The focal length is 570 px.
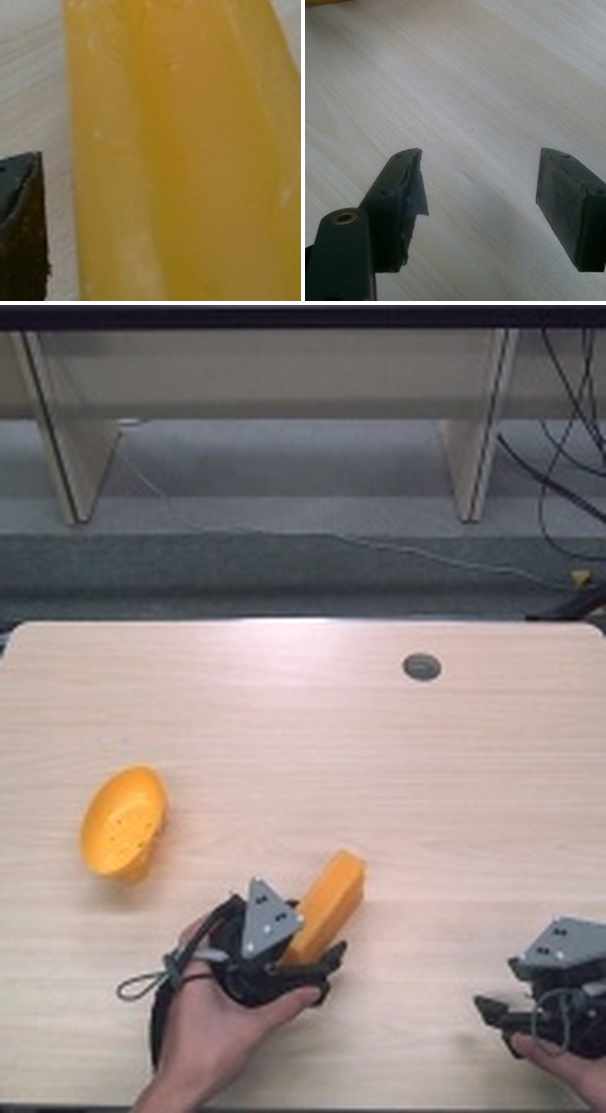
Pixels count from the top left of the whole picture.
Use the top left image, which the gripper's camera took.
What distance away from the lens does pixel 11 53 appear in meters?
0.178

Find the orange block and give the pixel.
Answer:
[213,218]

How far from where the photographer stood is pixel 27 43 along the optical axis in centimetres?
18.2

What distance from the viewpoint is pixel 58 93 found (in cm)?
17.0

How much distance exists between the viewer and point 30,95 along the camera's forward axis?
0.553 ft
